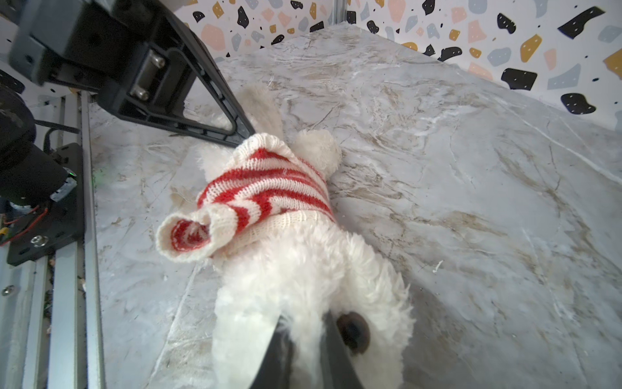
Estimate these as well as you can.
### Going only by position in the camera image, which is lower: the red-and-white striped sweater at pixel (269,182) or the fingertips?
the fingertips

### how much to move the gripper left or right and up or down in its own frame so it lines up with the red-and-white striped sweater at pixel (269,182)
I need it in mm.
left 21 mm and up 31 mm

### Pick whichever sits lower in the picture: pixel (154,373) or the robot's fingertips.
pixel (154,373)

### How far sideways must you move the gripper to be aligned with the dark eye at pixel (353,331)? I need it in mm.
right 21 mm

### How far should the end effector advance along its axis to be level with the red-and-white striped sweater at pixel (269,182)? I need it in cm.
6.4 cm

